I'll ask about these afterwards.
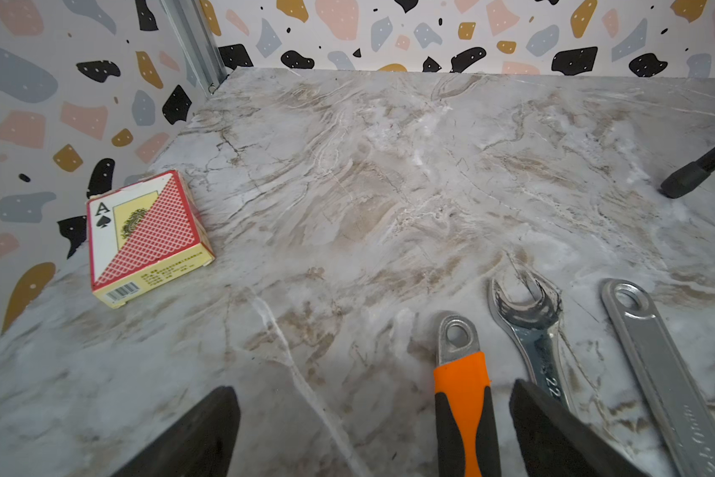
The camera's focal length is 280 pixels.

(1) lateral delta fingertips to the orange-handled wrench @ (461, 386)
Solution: Right: 0.043 m
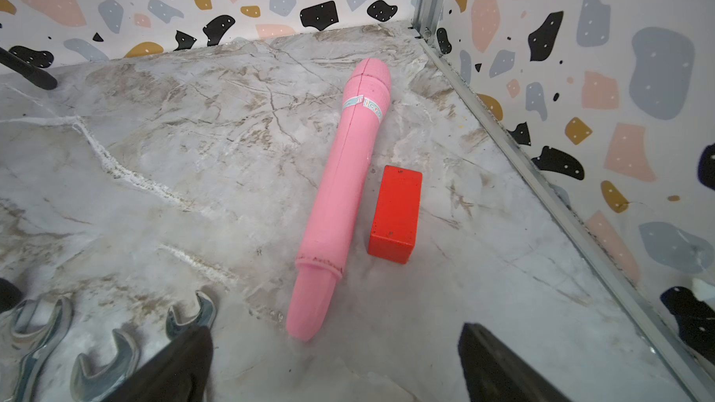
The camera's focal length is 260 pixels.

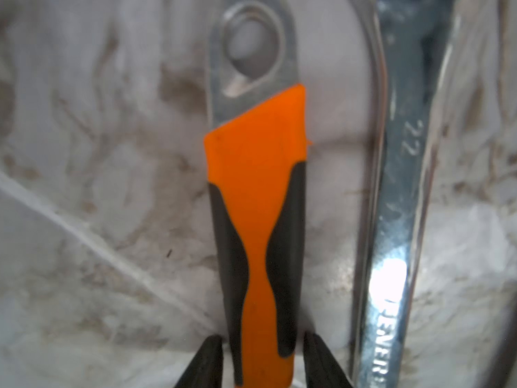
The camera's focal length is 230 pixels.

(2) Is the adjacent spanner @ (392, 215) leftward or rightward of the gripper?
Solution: Right
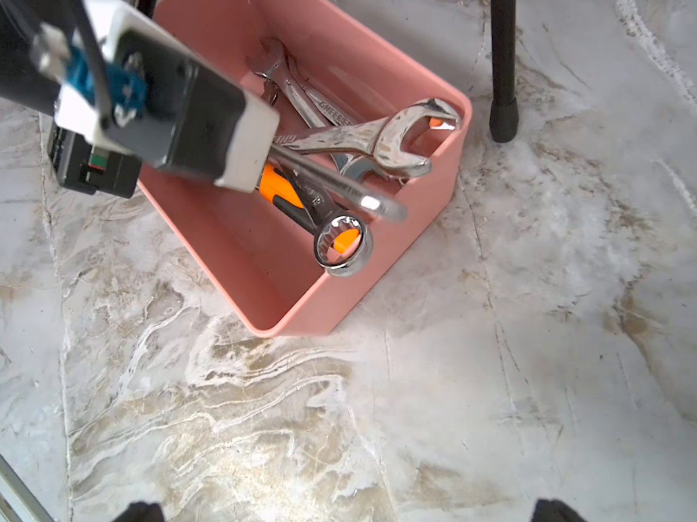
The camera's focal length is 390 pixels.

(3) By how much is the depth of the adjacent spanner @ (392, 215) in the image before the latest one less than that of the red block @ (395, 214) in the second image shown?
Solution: 0.104 m
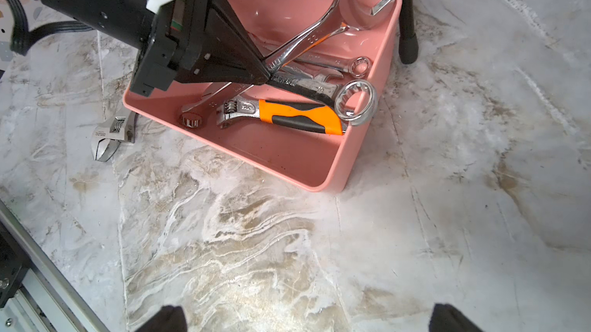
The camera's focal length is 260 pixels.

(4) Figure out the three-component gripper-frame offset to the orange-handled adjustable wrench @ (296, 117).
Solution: Left: 0.016 m / up: 0.011 m / forward: 0.204 m
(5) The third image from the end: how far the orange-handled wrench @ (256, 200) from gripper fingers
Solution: 0.064 m
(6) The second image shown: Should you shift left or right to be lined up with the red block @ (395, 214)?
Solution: Right
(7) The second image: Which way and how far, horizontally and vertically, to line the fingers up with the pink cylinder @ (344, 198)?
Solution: Right: 0.004 m / up: 0.001 m
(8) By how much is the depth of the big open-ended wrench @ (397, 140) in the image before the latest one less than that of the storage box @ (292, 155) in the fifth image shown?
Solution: 0.083 m
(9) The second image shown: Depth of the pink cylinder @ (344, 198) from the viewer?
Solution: 0.179 m
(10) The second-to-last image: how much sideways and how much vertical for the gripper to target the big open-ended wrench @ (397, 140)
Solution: Right: 0.022 m / up: 0.067 m
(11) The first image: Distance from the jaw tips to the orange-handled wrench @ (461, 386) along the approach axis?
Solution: 0.033 m
